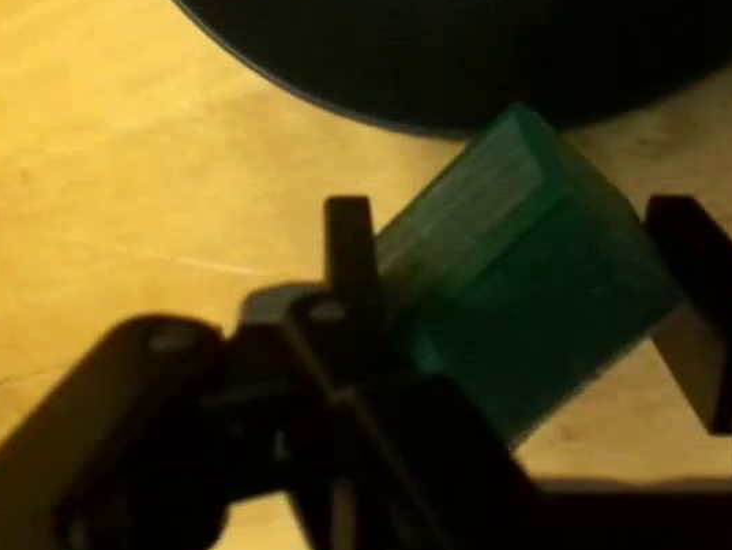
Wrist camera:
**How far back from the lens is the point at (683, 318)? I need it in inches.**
Roughly 6.0 in.

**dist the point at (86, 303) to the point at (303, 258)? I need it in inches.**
3.4 in

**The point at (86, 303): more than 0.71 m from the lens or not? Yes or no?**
no

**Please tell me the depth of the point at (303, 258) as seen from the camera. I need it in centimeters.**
The camera is 32.7 cm from the point at (303, 258).

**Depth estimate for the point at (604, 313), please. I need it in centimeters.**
The point at (604, 313) sits about 14.1 cm away.

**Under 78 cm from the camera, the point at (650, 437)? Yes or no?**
yes

